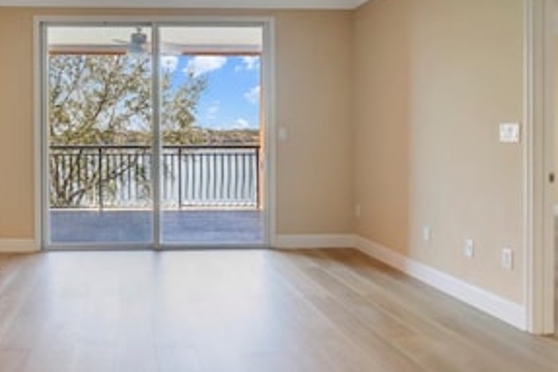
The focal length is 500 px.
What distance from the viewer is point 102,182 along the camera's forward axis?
593 centimetres

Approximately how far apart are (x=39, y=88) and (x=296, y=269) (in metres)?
3.01

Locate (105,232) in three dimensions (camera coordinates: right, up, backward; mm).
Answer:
(-2023, -543, -5511)

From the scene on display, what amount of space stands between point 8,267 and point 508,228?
151 inches

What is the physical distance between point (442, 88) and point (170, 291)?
2592 millimetres

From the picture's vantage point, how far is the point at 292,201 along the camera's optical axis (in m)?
5.40

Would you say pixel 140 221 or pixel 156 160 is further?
pixel 140 221

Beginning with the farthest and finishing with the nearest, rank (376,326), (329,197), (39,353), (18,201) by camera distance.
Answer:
(329,197) → (18,201) → (376,326) → (39,353)

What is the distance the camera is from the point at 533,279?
3444 millimetres

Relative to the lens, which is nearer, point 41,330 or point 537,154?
point 41,330

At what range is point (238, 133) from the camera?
234 inches

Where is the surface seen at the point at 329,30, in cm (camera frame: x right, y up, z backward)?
(48, 165, -537)

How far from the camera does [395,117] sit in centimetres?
480

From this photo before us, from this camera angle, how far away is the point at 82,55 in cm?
499

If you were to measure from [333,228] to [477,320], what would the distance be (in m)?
2.11

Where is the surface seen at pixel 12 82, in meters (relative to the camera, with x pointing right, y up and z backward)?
(-2.66, 1.02, -4.42)

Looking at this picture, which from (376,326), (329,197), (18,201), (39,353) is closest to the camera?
(39,353)

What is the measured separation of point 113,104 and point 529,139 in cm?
369

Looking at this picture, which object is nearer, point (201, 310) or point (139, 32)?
point (201, 310)

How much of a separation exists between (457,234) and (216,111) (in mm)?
2623

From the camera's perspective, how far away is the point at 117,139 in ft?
17.8

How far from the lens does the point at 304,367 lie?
2696 mm

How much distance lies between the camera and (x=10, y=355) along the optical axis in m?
2.47
